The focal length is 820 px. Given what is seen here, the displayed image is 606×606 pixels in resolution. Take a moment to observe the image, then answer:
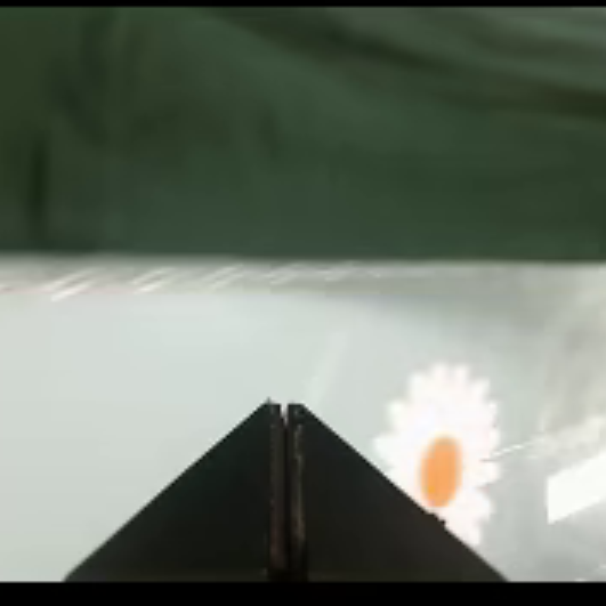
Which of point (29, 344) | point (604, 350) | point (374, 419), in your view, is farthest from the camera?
point (604, 350)

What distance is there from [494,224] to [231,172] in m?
0.196

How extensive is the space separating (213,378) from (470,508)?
0.679 ft

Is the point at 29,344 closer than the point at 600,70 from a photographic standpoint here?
Yes

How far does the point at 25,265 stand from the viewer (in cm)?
28.3

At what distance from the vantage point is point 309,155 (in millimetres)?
374

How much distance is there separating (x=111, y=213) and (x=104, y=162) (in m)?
0.019

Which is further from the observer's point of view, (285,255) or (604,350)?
(604,350)

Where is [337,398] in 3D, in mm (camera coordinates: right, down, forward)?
(16, 46, 393)

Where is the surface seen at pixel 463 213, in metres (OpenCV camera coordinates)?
(0.089, -0.049, 0.457)

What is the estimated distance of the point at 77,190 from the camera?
0.295 m

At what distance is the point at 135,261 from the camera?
12.33 inches

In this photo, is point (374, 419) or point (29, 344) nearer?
point (29, 344)

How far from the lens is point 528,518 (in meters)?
0.518

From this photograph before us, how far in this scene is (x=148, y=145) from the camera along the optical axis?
1.034 ft

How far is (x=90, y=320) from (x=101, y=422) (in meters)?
0.039

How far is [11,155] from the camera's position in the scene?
0.278 m

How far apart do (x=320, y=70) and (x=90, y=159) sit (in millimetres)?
127

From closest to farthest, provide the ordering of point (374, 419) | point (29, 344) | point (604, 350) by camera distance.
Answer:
point (29, 344), point (374, 419), point (604, 350)

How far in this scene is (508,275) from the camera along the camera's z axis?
1.614ft

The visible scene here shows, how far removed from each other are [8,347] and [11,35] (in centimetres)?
10.5

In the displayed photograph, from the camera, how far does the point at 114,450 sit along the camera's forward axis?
1.015ft

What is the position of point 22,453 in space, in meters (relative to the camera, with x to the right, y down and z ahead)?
(-0.097, 0.052, 0.284)
